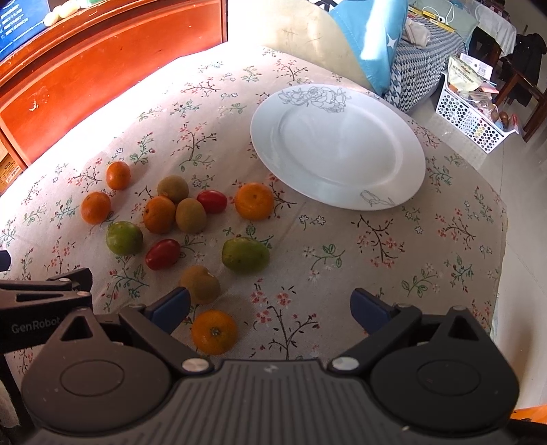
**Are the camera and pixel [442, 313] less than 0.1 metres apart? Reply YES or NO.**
NO.

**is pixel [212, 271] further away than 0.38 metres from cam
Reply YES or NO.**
NO.

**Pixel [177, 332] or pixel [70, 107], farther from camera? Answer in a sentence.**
I'd go with pixel [70, 107].

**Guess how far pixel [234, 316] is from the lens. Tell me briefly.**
Estimated at 0.183 metres.

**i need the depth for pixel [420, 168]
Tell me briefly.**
Around 0.246 metres.

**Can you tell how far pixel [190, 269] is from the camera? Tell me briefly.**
0.178 metres.

